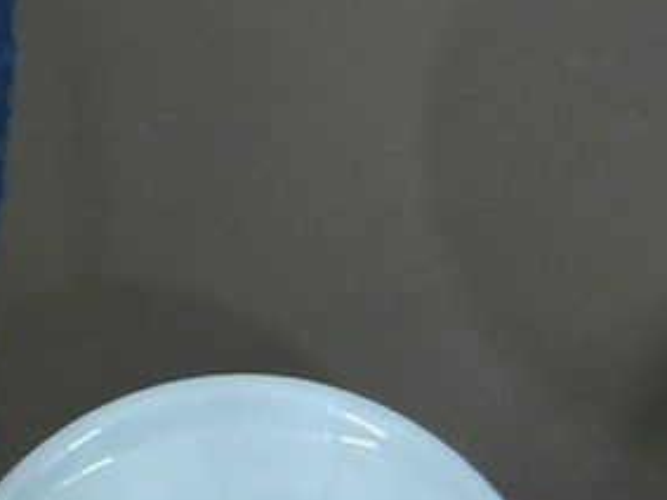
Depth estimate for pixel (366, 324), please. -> 219 millimeters
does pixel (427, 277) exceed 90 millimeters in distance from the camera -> yes
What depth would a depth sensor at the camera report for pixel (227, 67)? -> 217 millimeters
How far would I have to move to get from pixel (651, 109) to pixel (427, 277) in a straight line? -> 56 millimeters
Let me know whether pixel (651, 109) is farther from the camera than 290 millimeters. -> no
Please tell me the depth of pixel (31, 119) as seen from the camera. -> 211 millimeters
